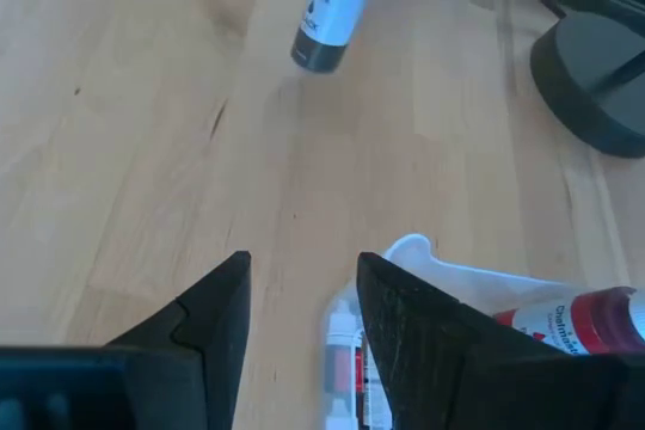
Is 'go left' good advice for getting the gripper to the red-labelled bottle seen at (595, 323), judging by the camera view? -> No.
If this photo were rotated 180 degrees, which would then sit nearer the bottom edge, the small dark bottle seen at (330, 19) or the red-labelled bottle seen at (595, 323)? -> The small dark bottle.
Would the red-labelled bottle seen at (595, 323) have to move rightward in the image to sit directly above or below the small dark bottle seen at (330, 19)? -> No.
